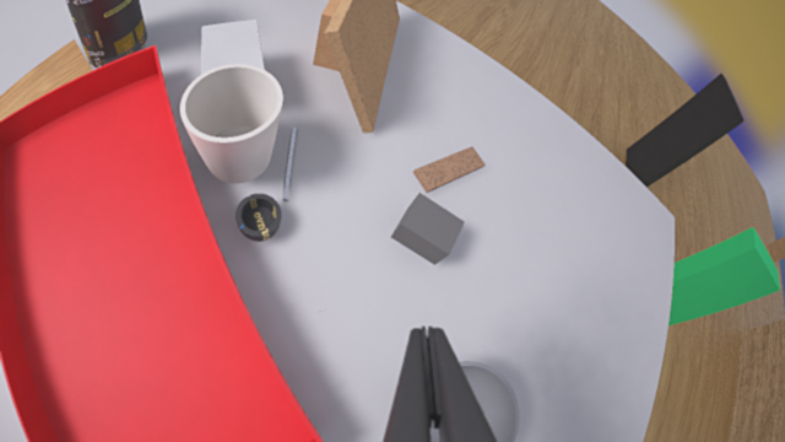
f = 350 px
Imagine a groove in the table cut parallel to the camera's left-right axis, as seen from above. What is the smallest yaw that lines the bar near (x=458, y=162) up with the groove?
around 32°
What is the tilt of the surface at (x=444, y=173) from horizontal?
around 1°
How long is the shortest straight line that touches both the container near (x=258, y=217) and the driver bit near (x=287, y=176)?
around 8 millimeters
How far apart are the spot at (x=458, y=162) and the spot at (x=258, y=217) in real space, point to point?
around 166 millimeters
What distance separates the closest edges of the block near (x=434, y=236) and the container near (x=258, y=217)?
around 77 millimeters
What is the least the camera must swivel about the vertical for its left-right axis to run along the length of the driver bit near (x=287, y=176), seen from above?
around 88°
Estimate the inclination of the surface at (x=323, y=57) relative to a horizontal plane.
around 90°
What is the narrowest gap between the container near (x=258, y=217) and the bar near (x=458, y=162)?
around 109 millimeters
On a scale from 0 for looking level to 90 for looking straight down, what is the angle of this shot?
around 61°
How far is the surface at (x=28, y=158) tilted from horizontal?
around 0°
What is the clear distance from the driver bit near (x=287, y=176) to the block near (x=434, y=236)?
around 75 millimeters
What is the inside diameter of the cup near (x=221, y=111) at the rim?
around 58 millimeters
